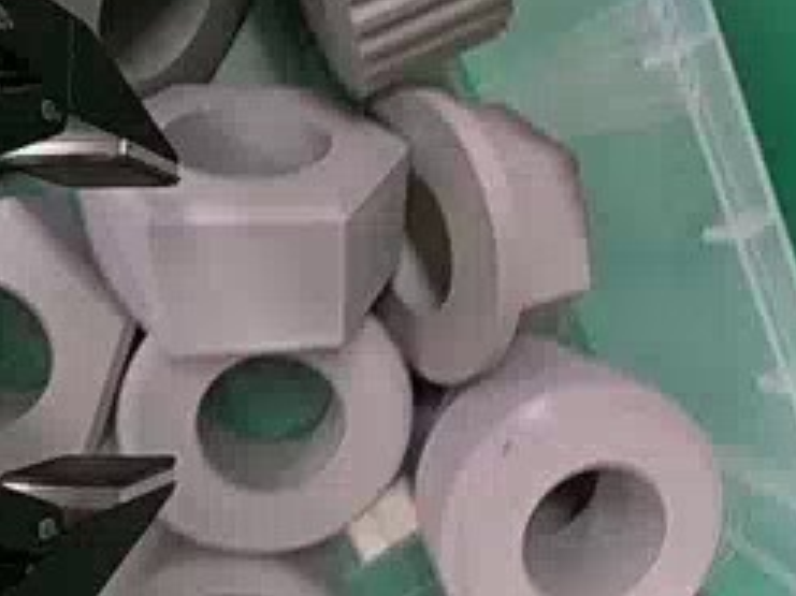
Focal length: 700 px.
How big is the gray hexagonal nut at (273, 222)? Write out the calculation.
Actual span: about 9.1 cm
Endpoints: (88, 222), (401, 222)
Apparent span = 401 - 88 = 313 px
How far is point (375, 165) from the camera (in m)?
0.206
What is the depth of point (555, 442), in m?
0.210
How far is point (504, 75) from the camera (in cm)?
25.1
